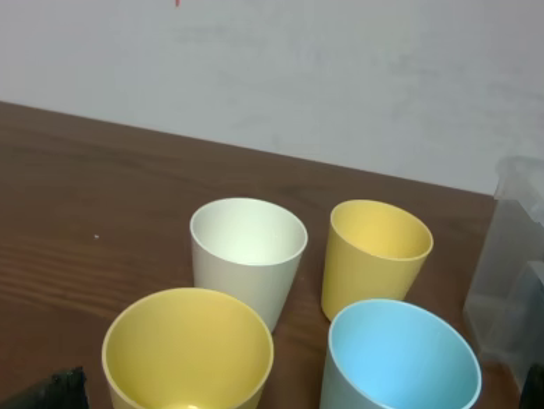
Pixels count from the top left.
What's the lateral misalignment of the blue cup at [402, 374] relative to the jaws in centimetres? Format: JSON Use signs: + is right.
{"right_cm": 6.4}
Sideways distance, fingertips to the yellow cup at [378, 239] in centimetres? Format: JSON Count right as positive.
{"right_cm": 6.6}
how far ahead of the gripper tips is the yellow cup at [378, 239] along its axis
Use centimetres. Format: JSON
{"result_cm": 24.8}
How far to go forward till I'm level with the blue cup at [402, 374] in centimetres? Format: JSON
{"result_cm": 13.4}
